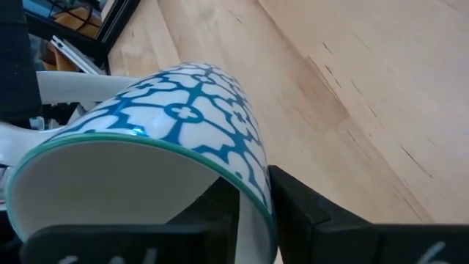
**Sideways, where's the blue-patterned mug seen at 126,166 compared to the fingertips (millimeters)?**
left 66 millimeters

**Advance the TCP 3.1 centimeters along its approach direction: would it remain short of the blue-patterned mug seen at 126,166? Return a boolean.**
false

